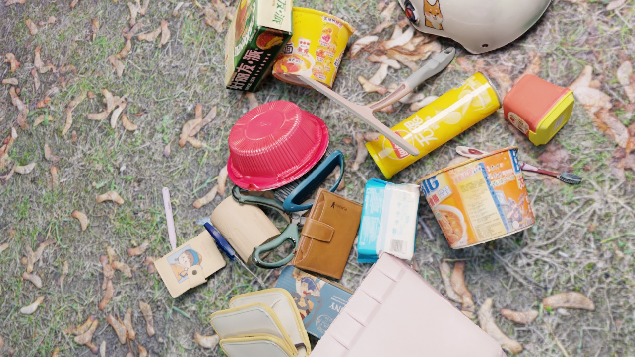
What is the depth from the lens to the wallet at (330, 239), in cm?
74.1
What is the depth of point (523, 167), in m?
0.699
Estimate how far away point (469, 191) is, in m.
0.604
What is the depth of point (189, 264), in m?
0.831
